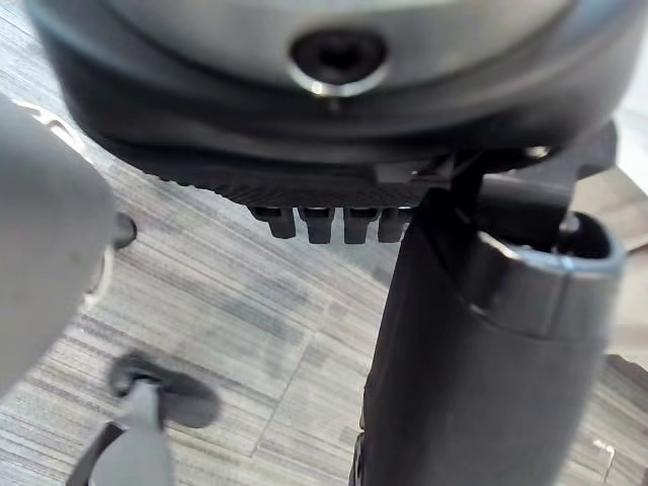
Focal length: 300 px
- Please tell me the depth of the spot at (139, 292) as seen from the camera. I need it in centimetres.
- 55.1 cm.
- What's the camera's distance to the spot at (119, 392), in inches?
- 21.7 in.
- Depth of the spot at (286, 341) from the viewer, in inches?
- 24.7 in.
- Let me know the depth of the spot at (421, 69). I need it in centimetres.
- 4.7 cm.
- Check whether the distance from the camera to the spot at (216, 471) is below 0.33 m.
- No.
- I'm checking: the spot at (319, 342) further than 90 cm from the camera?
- No.
